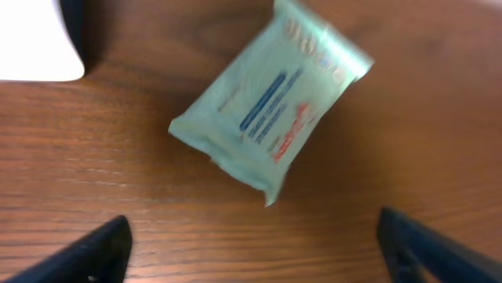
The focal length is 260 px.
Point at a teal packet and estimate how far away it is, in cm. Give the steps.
Position in the image: (248, 123)
Endpoints: (230, 64), (314, 126)
Apparent size = √((314 − 230)² + (126 − 64)²) = 104 px
Real size ≈ 7.5 cm
Distance from the camera = focal length × real size / apparent size = 260 × 7.5 / 104 = 18.8 cm
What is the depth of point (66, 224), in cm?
14.6
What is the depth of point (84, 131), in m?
0.153
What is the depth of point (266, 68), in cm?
18.4
